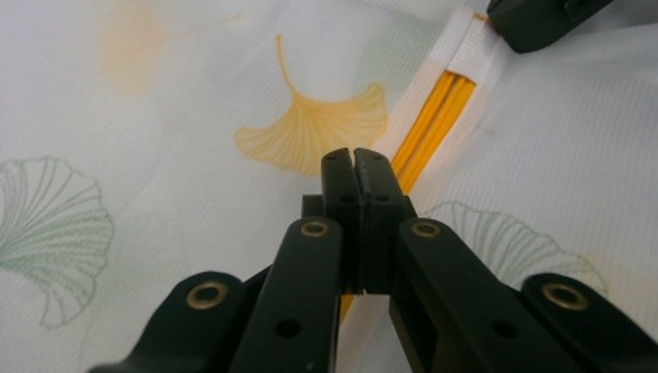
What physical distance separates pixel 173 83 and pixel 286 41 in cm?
4.7

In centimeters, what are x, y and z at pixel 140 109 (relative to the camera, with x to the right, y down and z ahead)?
(-7.1, -2.9, 12.7)

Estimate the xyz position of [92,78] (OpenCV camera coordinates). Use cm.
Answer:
(-9.4, -4.3, 13.3)

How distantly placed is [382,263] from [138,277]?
3.14 inches

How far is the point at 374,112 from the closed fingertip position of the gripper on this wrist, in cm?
2.8

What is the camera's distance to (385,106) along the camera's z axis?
4.76 inches

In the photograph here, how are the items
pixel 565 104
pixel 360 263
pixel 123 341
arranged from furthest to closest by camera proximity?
pixel 565 104 → pixel 123 341 → pixel 360 263

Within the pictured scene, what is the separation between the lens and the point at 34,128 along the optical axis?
0.126 metres

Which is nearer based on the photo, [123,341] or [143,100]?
[123,341]

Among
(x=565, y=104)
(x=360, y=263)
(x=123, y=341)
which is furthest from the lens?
(x=565, y=104)

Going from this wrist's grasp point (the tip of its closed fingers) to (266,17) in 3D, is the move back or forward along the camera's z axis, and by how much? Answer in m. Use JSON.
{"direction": "forward", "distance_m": 0.032}

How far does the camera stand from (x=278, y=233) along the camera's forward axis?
0.354 ft

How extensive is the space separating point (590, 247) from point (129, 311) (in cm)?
14.3

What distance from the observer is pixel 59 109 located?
12.8 centimetres

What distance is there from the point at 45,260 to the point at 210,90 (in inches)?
3.08

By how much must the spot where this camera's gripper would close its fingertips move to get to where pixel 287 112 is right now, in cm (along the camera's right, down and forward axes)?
(-2.0, -2.2, 1.5)

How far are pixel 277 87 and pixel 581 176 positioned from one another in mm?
110

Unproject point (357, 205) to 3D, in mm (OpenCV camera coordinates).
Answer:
(6, 4, 67)

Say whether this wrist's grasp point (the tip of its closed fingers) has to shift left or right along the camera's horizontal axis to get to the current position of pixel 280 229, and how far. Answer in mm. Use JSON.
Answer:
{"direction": "left", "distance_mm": 20}

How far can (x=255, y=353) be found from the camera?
40 mm

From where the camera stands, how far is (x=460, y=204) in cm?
10.8

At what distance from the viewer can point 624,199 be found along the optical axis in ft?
0.353

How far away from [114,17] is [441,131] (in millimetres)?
145

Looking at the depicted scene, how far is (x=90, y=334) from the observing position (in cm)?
9.9

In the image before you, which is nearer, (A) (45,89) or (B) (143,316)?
(B) (143,316)

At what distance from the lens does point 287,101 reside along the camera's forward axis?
125 mm

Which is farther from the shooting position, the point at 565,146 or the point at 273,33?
the point at 273,33
